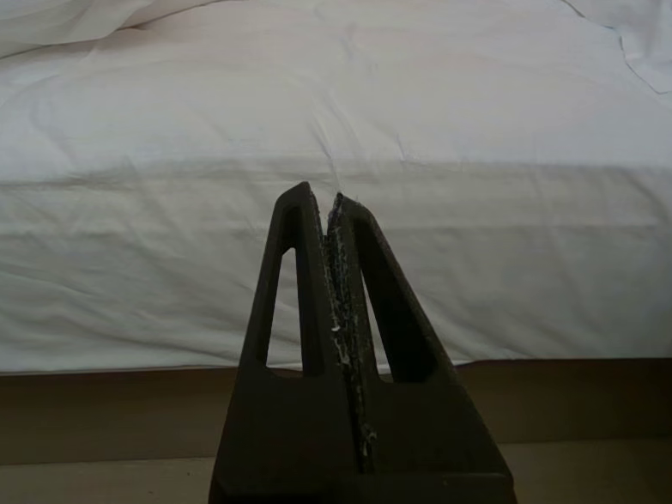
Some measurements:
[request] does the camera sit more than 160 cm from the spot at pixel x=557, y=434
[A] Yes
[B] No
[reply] [B]
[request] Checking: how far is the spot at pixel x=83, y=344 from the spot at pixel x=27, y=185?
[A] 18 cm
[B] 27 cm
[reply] [A]
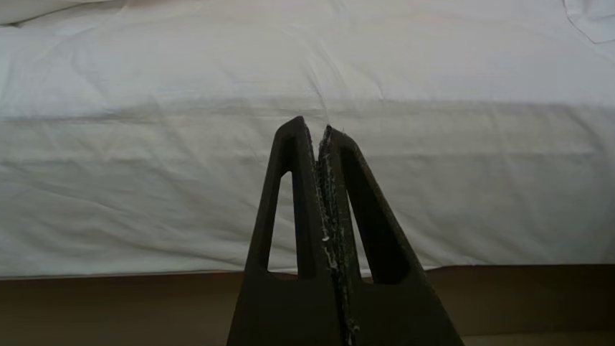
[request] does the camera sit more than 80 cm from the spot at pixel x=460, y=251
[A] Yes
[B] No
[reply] [B]
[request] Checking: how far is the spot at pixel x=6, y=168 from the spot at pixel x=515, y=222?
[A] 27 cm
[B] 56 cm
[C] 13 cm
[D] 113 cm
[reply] [B]
